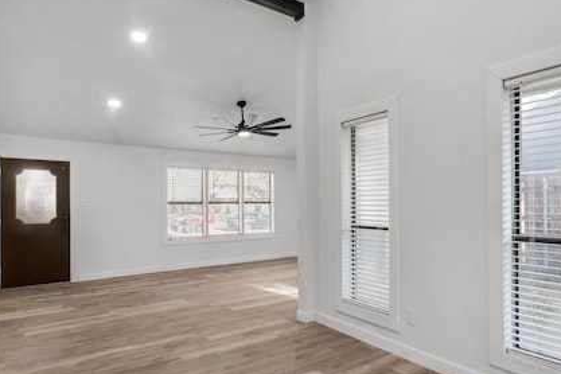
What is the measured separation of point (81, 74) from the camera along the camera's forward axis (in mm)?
4734

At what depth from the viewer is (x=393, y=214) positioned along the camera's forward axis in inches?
117

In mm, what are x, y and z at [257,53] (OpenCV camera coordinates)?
(-266, -1622, 4739)

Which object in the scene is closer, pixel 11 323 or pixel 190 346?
pixel 190 346

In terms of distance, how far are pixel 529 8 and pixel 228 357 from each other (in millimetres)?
3098

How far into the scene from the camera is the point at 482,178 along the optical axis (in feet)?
7.79

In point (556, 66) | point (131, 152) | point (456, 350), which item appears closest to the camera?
point (556, 66)

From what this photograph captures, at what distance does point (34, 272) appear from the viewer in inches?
233

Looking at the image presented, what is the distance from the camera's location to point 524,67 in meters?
2.18

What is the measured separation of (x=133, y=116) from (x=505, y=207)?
5161mm

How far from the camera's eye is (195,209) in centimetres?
752

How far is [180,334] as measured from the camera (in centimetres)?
351

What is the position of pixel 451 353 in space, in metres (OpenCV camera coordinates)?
(1.18, 1.15, 2.52)

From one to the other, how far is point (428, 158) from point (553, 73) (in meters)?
0.89

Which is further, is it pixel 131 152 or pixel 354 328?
pixel 131 152

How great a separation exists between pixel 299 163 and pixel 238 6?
5.68 feet

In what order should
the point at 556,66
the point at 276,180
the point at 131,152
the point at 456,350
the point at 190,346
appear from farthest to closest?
the point at 276,180
the point at 131,152
the point at 190,346
the point at 456,350
the point at 556,66

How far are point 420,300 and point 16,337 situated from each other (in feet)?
11.8

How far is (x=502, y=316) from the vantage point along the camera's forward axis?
2225 millimetres

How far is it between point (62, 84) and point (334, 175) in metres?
3.63

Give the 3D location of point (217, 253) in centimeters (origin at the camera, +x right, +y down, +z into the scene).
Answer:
(-125, 135, 762)

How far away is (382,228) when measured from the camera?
10.5ft

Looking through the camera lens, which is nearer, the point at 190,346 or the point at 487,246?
the point at 487,246
